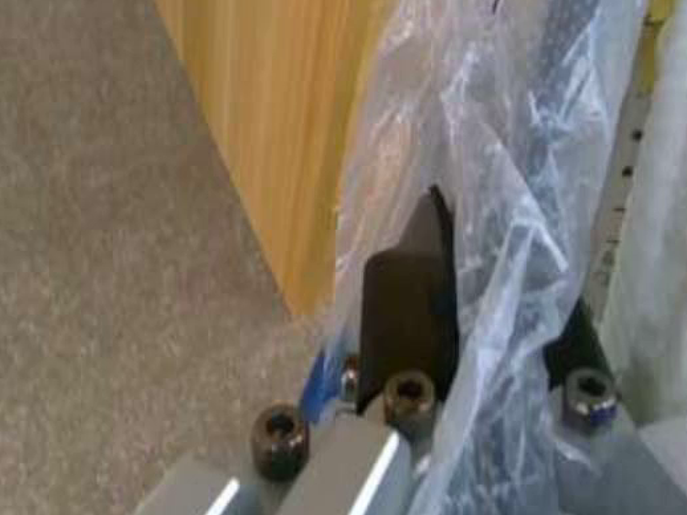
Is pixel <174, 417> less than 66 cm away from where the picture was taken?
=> Yes
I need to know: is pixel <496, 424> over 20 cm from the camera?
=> No
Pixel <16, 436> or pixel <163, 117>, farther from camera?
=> Pixel <163, 117>
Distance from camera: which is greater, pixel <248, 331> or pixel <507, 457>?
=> Pixel <248, 331>
